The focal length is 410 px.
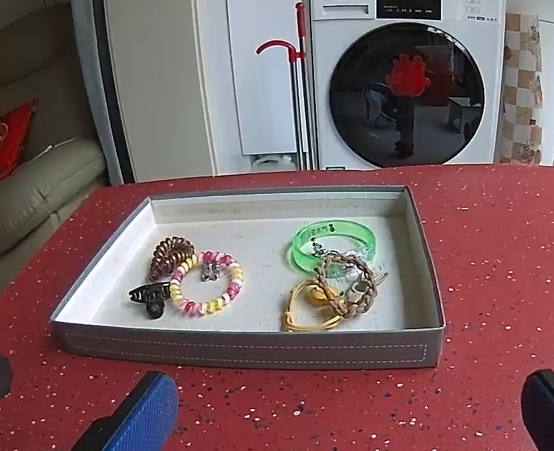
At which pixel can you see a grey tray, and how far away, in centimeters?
[239, 346], 25.6 centimeters

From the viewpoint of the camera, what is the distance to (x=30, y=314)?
0.358 m

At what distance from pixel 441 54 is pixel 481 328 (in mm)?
1100

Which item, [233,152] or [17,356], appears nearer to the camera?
[17,356]

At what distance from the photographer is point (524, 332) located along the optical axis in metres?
0.255

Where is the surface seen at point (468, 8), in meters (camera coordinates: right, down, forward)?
(0.547, -0.679, 1.022)

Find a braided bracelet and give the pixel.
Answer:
[350,292]

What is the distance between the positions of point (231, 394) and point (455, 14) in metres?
1.226

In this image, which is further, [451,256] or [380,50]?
[380,50]

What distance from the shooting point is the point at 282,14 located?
1.171 metres

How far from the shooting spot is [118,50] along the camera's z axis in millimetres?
992

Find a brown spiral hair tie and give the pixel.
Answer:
[169,254]

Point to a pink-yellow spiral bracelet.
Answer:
(210, 283)

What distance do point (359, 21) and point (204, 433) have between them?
118.9 centimetres

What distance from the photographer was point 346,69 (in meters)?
1.194

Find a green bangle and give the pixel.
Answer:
[334, 245]

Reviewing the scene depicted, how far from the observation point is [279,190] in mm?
433

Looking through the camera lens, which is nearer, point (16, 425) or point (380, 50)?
point (16, 425)

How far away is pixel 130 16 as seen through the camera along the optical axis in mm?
939

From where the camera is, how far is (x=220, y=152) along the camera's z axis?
116.8cm

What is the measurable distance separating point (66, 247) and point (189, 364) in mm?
292

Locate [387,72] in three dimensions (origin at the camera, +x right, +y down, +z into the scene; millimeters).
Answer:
(325, -478, 1176)
